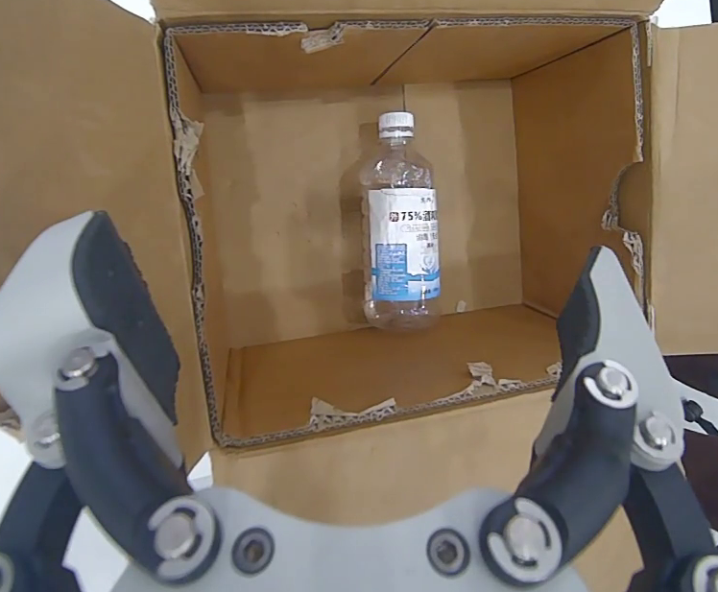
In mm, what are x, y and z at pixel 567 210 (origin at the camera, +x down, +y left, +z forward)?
(-71, -175, 376)

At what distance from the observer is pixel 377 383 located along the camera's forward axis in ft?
1.06

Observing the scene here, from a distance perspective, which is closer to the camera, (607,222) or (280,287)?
(607,222)

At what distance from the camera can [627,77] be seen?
0.945ft

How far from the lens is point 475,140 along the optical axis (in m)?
0.42

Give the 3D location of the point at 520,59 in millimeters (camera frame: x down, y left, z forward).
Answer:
(-187, -130, 342)

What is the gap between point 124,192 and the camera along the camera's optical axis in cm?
18.1

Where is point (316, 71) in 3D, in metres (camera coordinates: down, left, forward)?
(-0.165, 0.032, 0.319)

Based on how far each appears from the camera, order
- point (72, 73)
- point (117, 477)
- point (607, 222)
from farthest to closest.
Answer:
1. point (607, 222)
2. point (72, 73)
3. point (117, 477)

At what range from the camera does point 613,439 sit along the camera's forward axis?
80 millimetres

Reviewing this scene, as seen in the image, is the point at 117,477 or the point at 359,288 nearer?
the point at 117,477

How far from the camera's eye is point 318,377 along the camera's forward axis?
340 millimetres

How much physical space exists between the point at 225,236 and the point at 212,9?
20.6 centimetres

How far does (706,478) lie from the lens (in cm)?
81.3

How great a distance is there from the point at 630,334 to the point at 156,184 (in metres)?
0.20

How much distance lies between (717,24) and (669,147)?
8.3 cm

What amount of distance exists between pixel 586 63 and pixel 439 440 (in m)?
0.29

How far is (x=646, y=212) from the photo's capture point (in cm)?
30.6

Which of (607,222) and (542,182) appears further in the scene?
(542,182)

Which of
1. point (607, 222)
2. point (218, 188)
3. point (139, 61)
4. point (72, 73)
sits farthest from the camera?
point (218, 188)

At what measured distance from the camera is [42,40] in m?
0.13

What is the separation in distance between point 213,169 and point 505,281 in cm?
29.7

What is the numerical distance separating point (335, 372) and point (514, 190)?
0.25 meters
